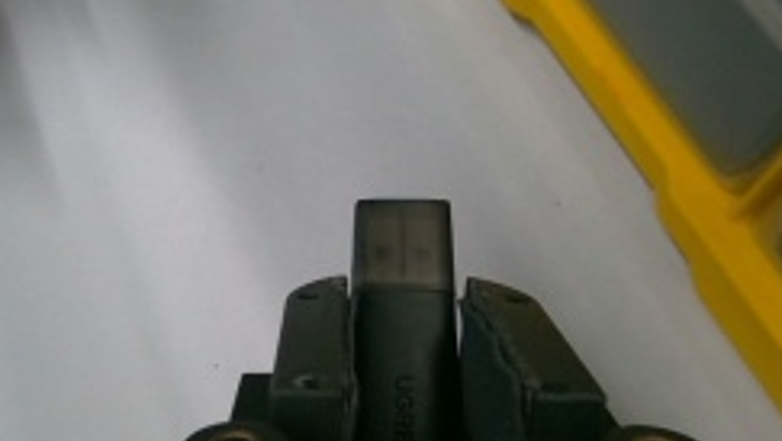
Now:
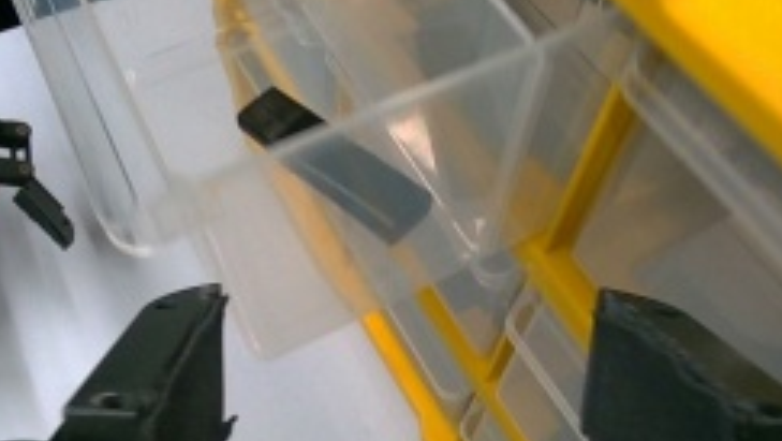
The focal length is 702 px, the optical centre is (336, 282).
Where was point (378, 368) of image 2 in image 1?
[575, 109]
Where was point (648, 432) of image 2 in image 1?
on the gripper
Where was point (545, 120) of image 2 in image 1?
out of view
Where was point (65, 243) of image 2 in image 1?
out of view
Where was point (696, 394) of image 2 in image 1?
on the gripper
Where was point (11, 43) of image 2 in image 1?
out of view
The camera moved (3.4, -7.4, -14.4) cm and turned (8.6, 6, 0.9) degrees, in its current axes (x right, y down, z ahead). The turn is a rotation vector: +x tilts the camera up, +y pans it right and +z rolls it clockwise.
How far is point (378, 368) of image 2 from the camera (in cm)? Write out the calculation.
Same point in image 1: (575, 109)
Lens distortion: small
Corrected for the turn = (575, 109) rotated by (-8.6, -6, -0.9) degrees = (489, 218)
Shift in y = 218 - 368 = -150 px
Pixels from centre = 218 - 282 = -64 px
Depth = (focal length × move down - pixels from centre × move ahead) / shift = (702 × (-7.4) - (-64) × (-14.4)) / (-150) = (-5194.8 - 921.6) / (-150) = -6116.4 / (-150) = 40.8 cm
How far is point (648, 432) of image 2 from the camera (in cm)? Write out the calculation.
Same point in image 1: it moves with the camera, so can't triangulate
Depth ≈ 8.5 cm
